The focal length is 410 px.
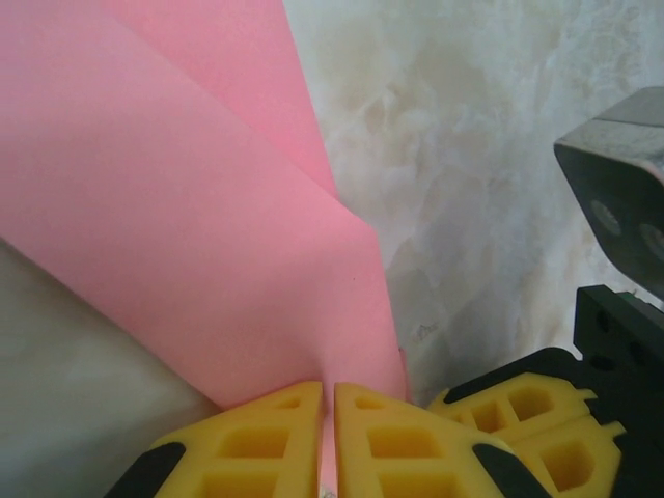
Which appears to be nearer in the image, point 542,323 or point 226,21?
point 226,21

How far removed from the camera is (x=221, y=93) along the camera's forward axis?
0.255ft

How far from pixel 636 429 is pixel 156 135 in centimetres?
10.6

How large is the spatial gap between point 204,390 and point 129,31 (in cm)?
6.3

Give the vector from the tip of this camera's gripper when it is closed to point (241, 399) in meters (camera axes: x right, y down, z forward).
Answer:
(-0.018, -0.004, -0.011)

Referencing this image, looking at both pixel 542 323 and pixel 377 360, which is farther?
pixel 542 323

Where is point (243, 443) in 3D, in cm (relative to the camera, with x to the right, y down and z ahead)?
(-1.5, 3.4, 7.2)

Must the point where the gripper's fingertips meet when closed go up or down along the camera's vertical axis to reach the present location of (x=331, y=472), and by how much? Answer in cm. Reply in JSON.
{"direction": "down", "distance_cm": 2.1}

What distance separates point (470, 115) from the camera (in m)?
0.143

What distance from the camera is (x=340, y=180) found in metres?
0.102

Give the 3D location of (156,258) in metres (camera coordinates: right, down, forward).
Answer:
(-0.028, 0.001, 0.068)

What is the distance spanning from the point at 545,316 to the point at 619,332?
0.106 metres

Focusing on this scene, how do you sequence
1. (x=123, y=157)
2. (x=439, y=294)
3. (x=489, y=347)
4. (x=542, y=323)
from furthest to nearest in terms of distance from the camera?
(x=542, y=323)
(x=489, y=347)
(x=439, y=294)
(x=123, y=157)

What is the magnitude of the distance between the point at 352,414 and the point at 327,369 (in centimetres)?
2.5

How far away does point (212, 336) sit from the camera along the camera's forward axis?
77 millimetres

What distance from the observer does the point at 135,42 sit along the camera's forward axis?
0.208 ft

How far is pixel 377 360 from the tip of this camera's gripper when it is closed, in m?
0.023

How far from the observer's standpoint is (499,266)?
6.45 inches

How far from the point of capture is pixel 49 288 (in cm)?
6.1

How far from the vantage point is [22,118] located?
55 millimetres

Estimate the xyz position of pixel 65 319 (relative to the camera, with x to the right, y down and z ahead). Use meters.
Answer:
(-0.040, 0.010, 0.063)

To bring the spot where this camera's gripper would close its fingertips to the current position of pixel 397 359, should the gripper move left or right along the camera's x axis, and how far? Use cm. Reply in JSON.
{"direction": "right", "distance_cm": 2.0}

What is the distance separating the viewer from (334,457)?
103 millimetres

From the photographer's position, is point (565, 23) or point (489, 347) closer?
point (489, 347)

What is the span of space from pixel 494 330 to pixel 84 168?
153 millimetres

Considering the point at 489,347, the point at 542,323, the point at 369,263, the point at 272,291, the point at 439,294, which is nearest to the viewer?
the point at 272,291

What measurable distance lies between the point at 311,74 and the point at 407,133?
0.038m
